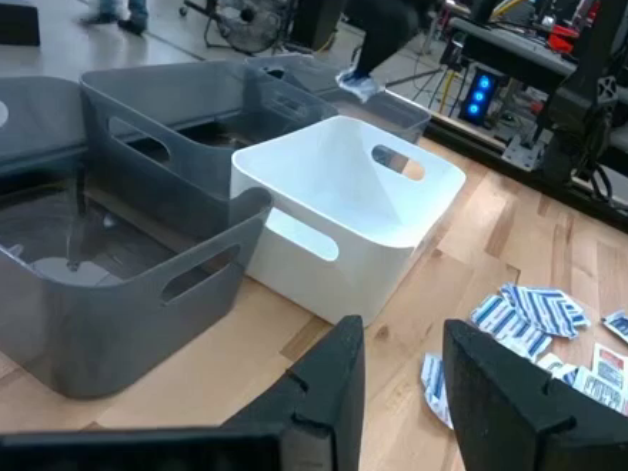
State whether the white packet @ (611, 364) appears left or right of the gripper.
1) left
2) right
2

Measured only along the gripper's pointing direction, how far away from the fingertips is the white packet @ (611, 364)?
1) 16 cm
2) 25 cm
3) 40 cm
2

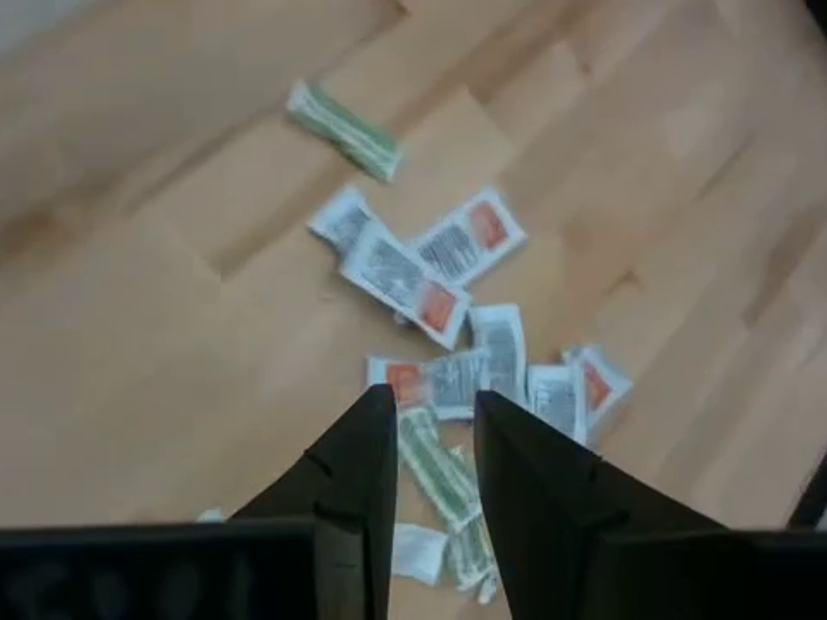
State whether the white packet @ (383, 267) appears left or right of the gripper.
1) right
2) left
2

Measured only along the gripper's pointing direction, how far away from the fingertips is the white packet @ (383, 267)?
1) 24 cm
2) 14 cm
2

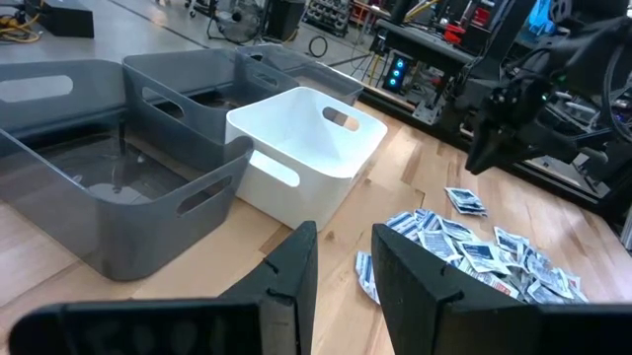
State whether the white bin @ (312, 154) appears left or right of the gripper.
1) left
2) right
1

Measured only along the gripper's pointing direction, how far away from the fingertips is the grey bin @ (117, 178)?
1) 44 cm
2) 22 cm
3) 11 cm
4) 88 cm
2

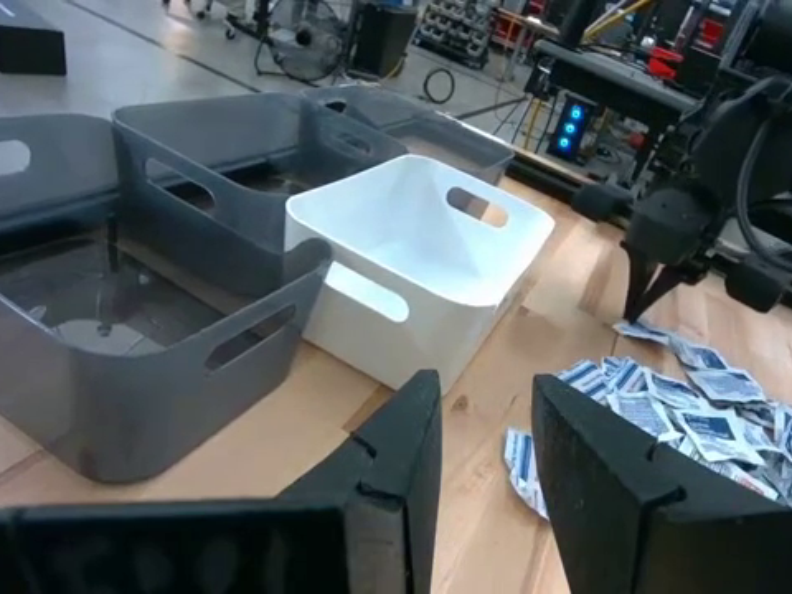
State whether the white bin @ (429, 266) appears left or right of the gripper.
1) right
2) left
2

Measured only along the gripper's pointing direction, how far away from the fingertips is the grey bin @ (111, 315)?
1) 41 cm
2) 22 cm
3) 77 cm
2

